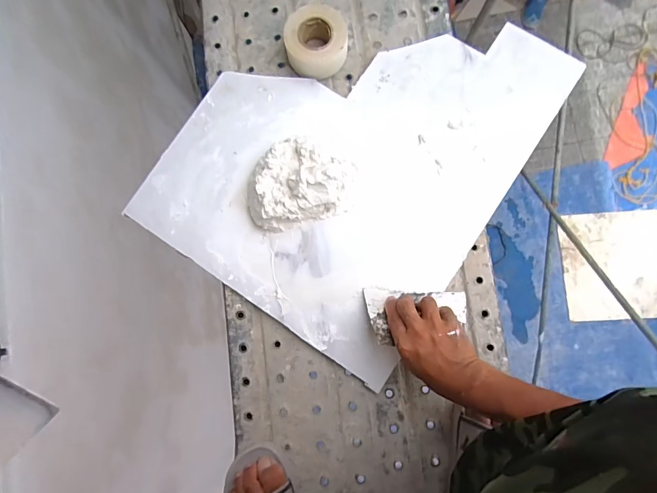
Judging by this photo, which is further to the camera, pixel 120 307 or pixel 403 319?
pixel 120 307

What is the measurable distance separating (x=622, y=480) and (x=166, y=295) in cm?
179.4

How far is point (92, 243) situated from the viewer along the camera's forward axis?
1.20m

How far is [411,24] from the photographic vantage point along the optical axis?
0.67 m

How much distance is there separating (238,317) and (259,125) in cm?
32.4

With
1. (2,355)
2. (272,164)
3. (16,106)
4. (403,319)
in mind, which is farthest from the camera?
(16,106)

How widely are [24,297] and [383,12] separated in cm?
103.2

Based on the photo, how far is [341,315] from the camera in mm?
583

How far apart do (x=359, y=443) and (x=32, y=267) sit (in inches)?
36.02

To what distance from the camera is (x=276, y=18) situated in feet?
2.22

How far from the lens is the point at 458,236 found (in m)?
0.60

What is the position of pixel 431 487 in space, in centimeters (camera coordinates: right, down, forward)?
(15.5, 36.3, 57.0)

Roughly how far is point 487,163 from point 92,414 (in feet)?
3.99

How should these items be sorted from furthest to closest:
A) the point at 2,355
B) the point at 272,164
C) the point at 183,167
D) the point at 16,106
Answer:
the point at 16,106, the point at 2,355, the point at 183,167, the point at 272,164

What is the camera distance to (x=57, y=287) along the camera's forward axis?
1.02 m

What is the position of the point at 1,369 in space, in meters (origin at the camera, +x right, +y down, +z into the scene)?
(-0.738, 0.278, 0.819)

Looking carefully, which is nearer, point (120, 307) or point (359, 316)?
point (359, 316)

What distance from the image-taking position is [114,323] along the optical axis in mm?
1242

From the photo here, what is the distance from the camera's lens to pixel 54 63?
1.20 metres

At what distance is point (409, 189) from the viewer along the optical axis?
61.4 centimetres

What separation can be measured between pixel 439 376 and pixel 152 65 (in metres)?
2.31

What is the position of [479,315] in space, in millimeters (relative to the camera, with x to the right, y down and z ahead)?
(238, 108, 597)

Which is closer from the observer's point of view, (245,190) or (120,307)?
(245,190)
